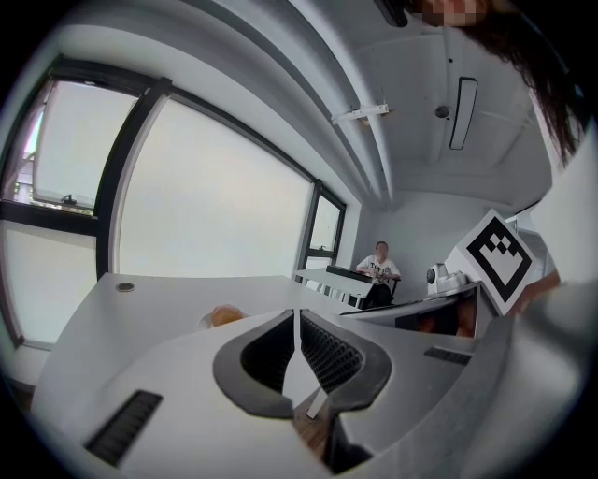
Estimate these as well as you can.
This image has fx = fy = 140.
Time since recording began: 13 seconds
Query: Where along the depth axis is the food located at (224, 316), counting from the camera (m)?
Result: about 0.26 metres
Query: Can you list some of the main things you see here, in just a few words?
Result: Desks, windows, a gripper, ceiling pipes, people
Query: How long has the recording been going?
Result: The recording has been going for 13 seconds.
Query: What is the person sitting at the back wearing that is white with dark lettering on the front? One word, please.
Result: Shirt
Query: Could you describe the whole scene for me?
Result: This is a fisheye view of a bright room with pale walls, large frosted windows and pipes along the ceiling. A dark gripper reaches over a light grey table with a small orange-brown item on it. Someone in a white top sits at a desk in the background, and another person is partly visible on the right.
